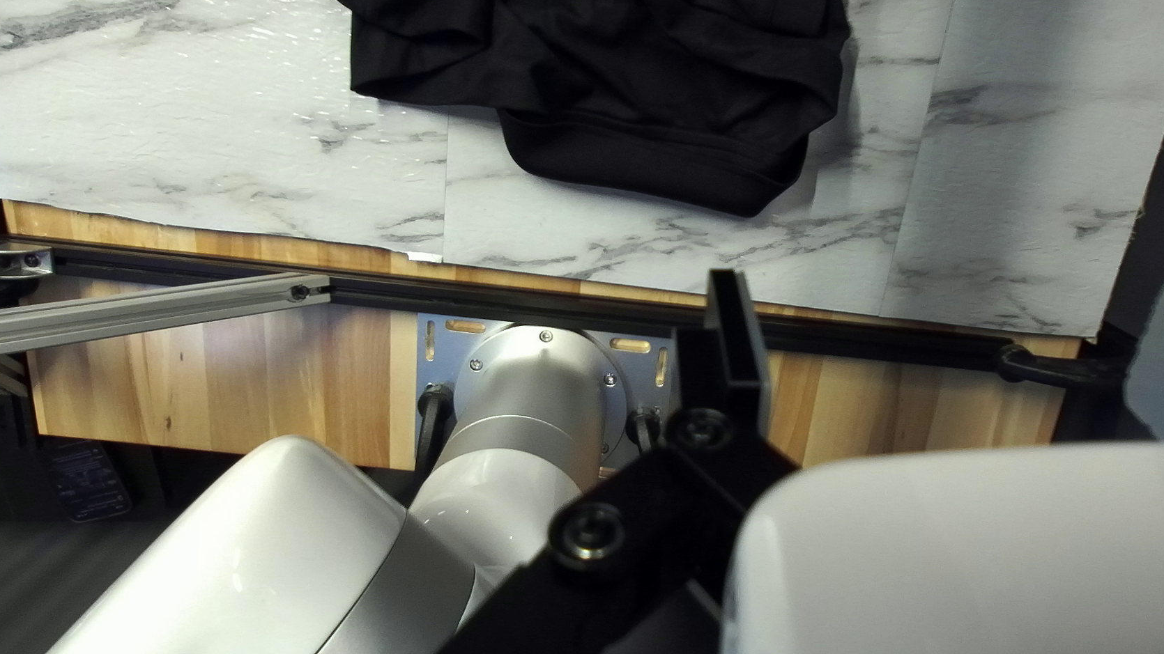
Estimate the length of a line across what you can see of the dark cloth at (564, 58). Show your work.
Physical size ≈ 29.3 cm
Opposite edges: (352, 58), (839, 58)
Size in the image = 839 - 352 = 487 px
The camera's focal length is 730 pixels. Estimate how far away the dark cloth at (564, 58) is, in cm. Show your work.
Depth = focal length · physical size / size in the image = 730 · 29.3 / 487 = 43.9 cm
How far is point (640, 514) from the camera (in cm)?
9.8
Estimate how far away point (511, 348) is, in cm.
50.3
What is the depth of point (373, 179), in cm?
49.3
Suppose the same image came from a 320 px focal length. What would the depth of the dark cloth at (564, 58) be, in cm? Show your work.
Depth = focal length · physical size / size in the image = 320 · 29.3 / 487 = 19.3 cm
